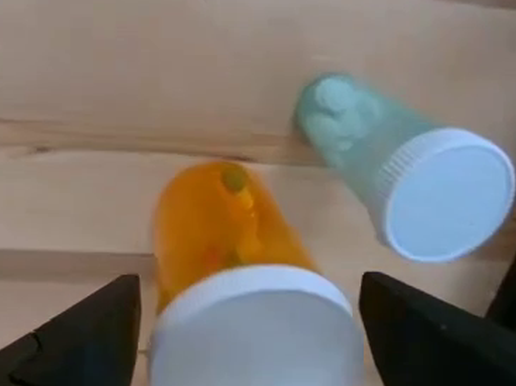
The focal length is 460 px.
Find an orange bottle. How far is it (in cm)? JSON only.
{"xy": [227, 261], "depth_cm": 9.2}
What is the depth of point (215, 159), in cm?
14.1
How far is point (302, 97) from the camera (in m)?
0.135
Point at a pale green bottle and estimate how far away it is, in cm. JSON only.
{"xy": [396, 164], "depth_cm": 8.2}
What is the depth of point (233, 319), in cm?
8.6
